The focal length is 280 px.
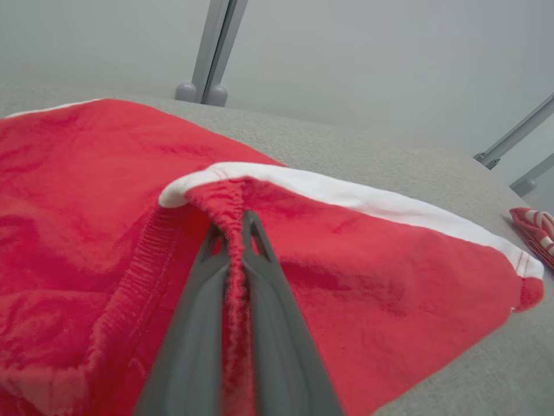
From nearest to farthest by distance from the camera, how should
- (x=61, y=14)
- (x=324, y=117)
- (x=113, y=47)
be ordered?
1. (x=61, y=14)
2. (x=113, y=47)
3. (x=324, y=117)

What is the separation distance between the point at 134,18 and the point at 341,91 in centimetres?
44.6

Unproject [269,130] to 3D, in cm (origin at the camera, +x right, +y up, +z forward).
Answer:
(-0.7, 7.5, 27.4)

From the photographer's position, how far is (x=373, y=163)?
31.4 cm

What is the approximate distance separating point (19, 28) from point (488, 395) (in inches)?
25.47

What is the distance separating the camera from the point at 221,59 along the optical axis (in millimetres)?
505

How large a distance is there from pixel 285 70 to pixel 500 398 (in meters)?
0.570

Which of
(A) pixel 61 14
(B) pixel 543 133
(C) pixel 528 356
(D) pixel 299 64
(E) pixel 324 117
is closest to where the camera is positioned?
(C) pixel 528 356

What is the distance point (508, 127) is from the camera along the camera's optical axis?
0.964 meters

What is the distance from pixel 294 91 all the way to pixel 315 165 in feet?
1.379

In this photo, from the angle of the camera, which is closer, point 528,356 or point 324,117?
point 528,356

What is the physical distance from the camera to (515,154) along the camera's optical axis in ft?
3.573

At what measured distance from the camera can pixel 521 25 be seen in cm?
66.8

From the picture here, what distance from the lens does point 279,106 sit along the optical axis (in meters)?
0.638

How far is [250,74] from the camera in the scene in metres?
0.556

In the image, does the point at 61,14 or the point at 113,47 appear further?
the point at 113,47

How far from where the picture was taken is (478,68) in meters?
0.734

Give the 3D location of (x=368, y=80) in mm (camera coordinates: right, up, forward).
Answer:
(206, 288, 660)

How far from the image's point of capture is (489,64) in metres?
0.734

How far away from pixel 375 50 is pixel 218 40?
1.091 ft

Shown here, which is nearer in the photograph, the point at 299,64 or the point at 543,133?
the point at 299,64

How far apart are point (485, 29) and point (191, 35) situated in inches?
25.27

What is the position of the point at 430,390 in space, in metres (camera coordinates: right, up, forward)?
(0.082, -0.097, 0.160)
